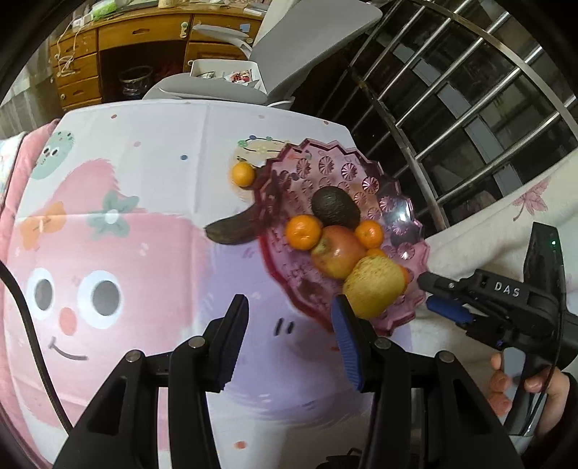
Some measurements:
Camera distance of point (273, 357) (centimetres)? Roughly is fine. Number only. 24
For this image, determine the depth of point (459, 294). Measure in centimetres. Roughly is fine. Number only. 14
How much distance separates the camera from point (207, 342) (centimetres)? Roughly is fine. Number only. 8
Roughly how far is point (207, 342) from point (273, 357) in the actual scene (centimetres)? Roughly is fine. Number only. 18
